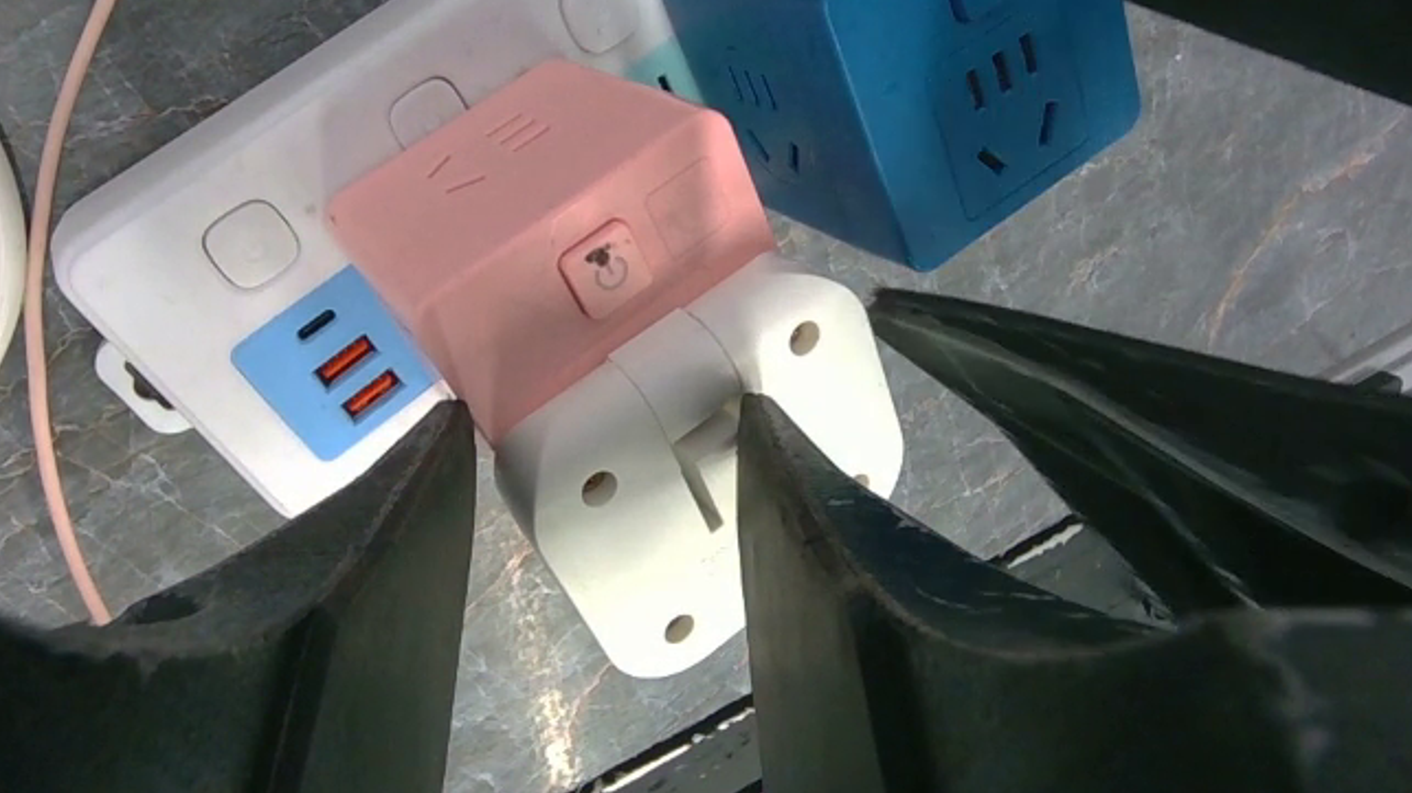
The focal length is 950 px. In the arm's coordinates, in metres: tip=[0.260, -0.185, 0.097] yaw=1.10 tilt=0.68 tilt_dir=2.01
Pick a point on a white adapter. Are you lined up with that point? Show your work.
White adapter: pixel (620, 462)
Where the gripper would land if lowered straight down: (600, 413)
Offset right in the image ~ -0.002 m
Offset up in the image ~ -0.002 m
Image right, in the arm's axes = (cos(yaw), sin(yaw)) = (cos(1.10), sin(1.10)) = (0.454, 0.891)
Image up, in the arm's axes = (-sin(yaw), cos(yaw)) = (-0.891, 0.454)
Move = offset right * image right + offset up * image up = -0.002 * (0.454, 0.891) + (-0.002) * (-0.891, 0.454) = (0.001, -0.003) m
New position = tip + move = (0.260, -0.185) + (0.001, -0.003) = (0.261, -0.188) m
Length of the move = sqrt(0.001**2 + (-0.003)**2) = 0.003 m
Lined up (within 0.02 m)? 0.003 < 0.02, so yes
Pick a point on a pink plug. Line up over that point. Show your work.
Pink plug: pixel (561, 216)
Where the gripper would land if lowered straight down: (600, 413)
Offset right in the image ~ -0.004 m
Offset up in the image ~ 0.032 m
Image right, in the arm's axes = (cos(yaw), sin(yaw)) = (cos(1.10), sin(1.10)) = (0.454, 0.891)
Image up, in the arm's axes = (-sin(yaw), cos(yaw)) = (-0.891, 0.454)
Move = offset right * image right + offset up * image up = -0.004 * (0.454, 0.891) + 0.032 * (-0.891, 0.454) = (-0.030, 0.011) m
New position = tip + move = (0.260, -0.185) + (-0.030, 0.011) = (0.230, -0.174) m
Length of the move = sqrt((-0.030)**2 + 0.011**2) = 0.032 m
Lined up already (within 0.02 m)? 0.032 >= 0.02, so no
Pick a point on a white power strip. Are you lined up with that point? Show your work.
White power strip: pixel (181, 271)
Where the gripper would land if lowered straight down: (600, 413)
Offset right in the image ~ -0.055 m
Offset up in the image ~ 0.013 m
Image right, in the arm's axes = (cos(yaw), sin(yaw)) = (cos(1.10), sin(1.10)) = (0.454, 0.891)
Image up, in the arm's axes = (-sin(yaw), cos(yaw)) = (-0.891, 0.454)
Move = offset right * image right + offset up * image up = -0.055 * (0.454, 0.891) + 0.013 * (-0.891, 0.454) = (-0.037, -0.043) m
New position = tip + move = (0.260, -0.185) + (-0.037, -0.043) = (0.223, -0.228) m
Length of the move = sqrt((-0.037)**2 + (-0.043)**2) = 0.057 m
Lined up (within 0.02 m)? 0.057 >= 0.02, so no
